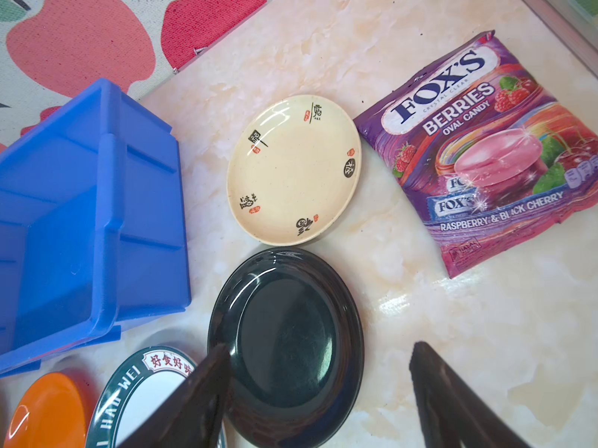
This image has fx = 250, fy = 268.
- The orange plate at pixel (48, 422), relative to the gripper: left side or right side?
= left
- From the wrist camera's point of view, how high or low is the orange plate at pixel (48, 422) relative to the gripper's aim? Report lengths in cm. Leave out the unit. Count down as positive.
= 25.9
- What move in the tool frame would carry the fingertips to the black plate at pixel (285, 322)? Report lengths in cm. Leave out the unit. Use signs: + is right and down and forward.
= (-3.0, 10.1, 10.4)
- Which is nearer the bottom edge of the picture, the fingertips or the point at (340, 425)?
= the point at (340, 425)
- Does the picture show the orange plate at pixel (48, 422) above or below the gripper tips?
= below
